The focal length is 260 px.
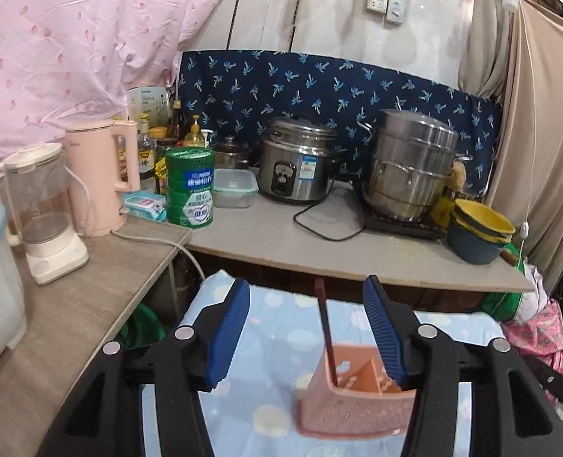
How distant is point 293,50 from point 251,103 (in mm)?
305

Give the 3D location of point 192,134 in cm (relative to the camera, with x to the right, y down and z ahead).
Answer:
(-33.0, -33.6, 88.0)

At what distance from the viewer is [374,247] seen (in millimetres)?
683

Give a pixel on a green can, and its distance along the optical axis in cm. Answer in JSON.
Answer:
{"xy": [190, 187], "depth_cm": 58.2}

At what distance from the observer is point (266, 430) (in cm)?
26.4

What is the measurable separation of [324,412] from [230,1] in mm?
1399

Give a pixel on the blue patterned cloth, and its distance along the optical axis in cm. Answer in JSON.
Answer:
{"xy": [270, 362], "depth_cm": 36.3}

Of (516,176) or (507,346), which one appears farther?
(516,176)

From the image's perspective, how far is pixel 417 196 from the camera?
692mm

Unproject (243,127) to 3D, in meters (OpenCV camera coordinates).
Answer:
(-0.167, -0.427, 1.056)

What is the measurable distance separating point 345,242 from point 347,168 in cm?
50.6

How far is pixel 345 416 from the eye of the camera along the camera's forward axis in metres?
0.225

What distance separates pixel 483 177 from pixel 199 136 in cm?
116.4

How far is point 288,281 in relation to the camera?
2.052 ft

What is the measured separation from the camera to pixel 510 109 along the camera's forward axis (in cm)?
68.6

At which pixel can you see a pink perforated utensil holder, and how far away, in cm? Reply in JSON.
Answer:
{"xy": [354, 409], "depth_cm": 21.5}

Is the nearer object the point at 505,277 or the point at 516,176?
the point at 505,277

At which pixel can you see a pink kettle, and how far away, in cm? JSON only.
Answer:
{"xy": [99, 179], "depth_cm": 44.9}

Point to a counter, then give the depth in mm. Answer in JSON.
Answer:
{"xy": [262, 234], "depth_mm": 669}

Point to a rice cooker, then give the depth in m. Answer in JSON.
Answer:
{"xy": [296, 166], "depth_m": 0.778}

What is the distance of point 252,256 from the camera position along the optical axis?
583 mm

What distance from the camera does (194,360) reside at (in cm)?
7.1

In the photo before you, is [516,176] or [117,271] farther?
[516,176]
